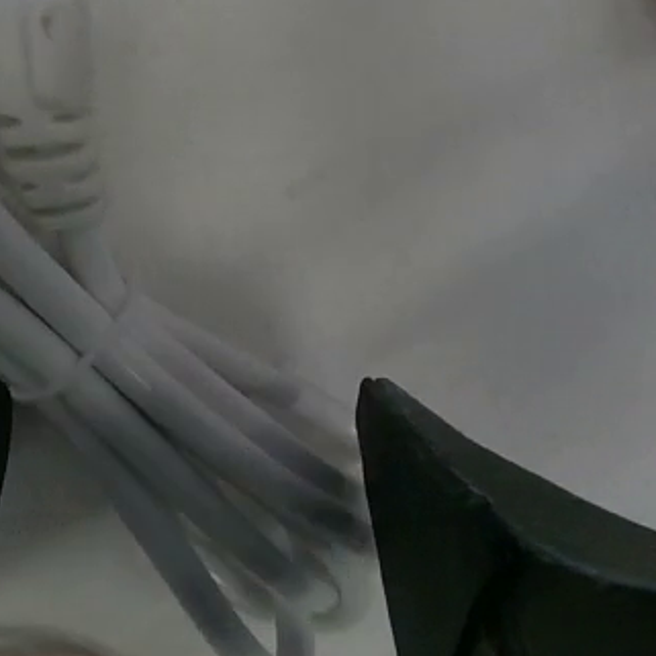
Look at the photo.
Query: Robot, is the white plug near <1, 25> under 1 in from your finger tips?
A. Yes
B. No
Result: B
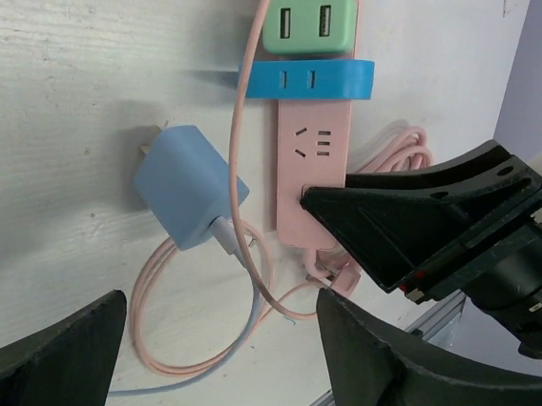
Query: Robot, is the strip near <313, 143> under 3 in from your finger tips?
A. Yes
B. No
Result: B
